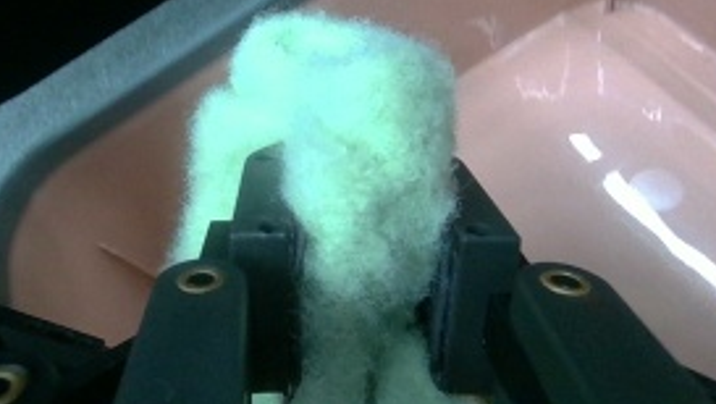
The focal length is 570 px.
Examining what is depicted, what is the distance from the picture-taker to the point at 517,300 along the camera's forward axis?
2.88 inches

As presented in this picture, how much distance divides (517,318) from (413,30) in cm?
16.8

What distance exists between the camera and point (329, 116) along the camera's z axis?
8.0 centimetres

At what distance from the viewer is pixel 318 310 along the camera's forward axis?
0.081 meters

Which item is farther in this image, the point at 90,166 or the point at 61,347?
the point at 90,166

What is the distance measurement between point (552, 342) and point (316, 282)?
3.1 centimetres

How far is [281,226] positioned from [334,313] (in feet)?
0.049

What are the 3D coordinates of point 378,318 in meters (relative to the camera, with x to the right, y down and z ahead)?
(0.003, 0.016, 0.083)

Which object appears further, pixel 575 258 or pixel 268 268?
pixel 575 258

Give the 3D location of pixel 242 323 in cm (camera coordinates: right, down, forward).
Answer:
(-1.3, 1.3, 6.3)

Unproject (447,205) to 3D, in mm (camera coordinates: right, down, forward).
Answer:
(12, 0, 83)

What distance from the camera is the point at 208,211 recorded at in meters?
0.096

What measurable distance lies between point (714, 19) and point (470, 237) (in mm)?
187

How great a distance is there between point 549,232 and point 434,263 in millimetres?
141

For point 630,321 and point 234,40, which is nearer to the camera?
point 630,321

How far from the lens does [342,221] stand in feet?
0.256

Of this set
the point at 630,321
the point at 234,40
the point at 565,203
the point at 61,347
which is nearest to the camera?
the point at 630,321

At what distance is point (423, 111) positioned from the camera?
8.1 cm

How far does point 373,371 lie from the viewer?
0.085 metres

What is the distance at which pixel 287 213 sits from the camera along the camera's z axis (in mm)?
79

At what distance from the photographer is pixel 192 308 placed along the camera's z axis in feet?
0.212

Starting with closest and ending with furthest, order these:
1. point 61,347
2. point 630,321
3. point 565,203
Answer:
point 630,321
point 61,347
point 565,203
